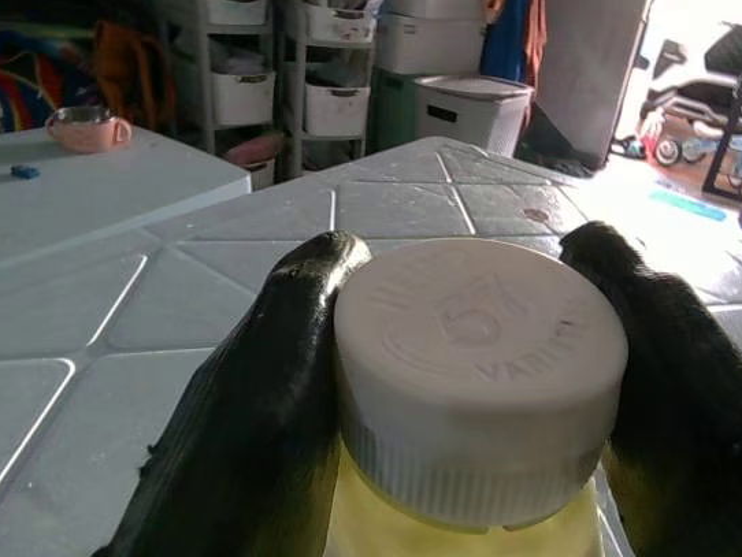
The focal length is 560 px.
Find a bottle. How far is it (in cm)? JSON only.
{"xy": [482, 352], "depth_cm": 6.6}
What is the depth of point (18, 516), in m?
0.182
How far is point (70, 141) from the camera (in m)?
1.106
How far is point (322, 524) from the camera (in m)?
0.066
